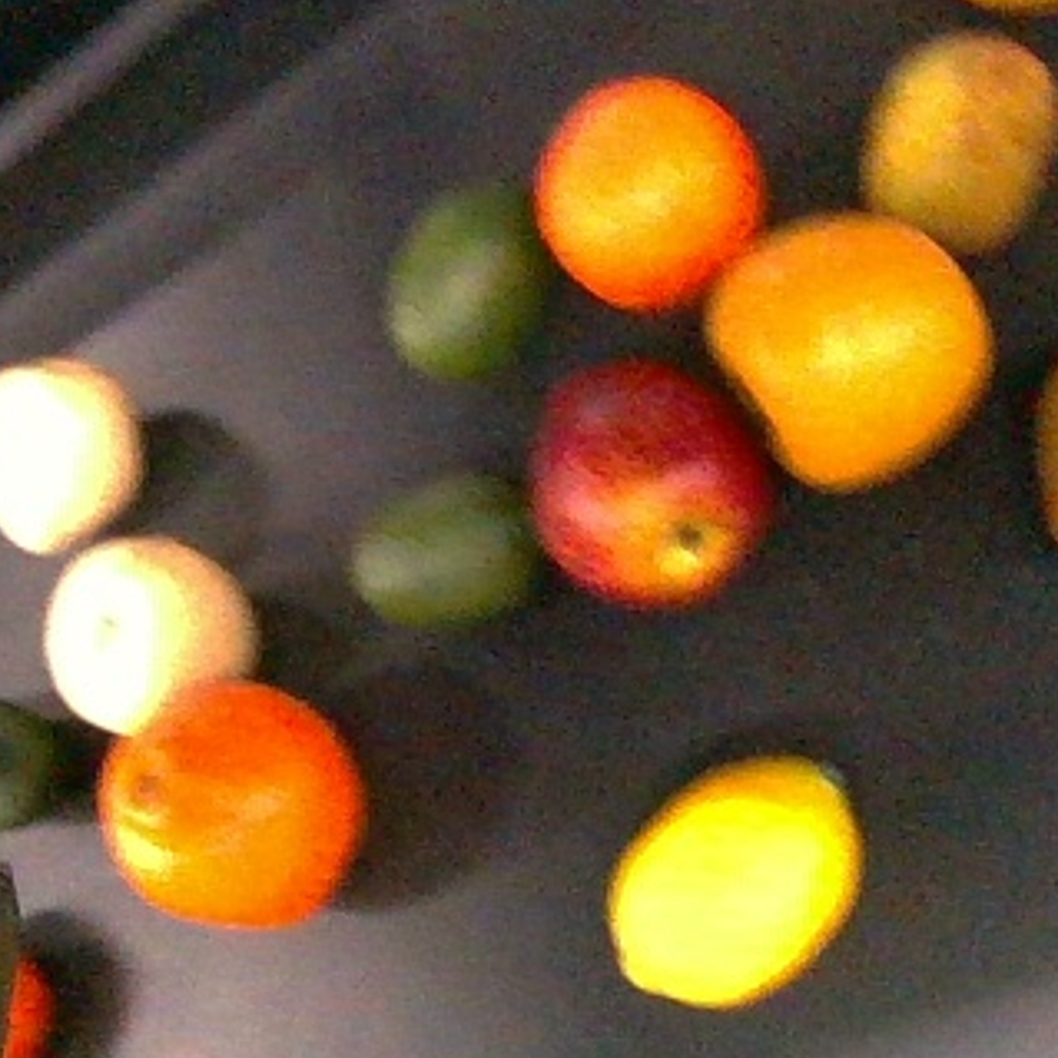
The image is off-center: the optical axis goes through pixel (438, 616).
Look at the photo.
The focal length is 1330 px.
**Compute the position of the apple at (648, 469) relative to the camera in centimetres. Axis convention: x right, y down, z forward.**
6.7, -4.7, 42.5

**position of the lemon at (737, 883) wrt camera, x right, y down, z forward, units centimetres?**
8.8, 7.9, 39.1

